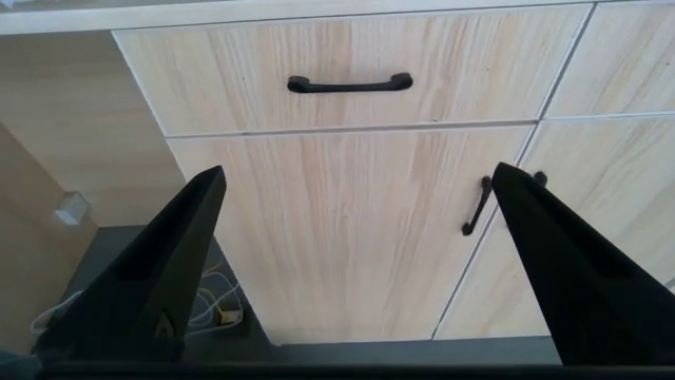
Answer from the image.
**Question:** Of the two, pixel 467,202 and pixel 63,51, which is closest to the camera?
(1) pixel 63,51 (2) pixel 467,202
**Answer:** 2

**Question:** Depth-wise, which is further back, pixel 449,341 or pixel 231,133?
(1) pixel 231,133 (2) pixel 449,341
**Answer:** 2

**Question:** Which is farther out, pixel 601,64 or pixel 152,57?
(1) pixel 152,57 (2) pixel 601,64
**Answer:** 2

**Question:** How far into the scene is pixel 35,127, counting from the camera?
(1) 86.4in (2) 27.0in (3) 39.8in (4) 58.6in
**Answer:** 3

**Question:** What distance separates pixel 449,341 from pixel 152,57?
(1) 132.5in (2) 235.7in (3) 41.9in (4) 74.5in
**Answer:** 3

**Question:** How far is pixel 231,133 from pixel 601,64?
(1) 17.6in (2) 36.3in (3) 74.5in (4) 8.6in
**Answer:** 1

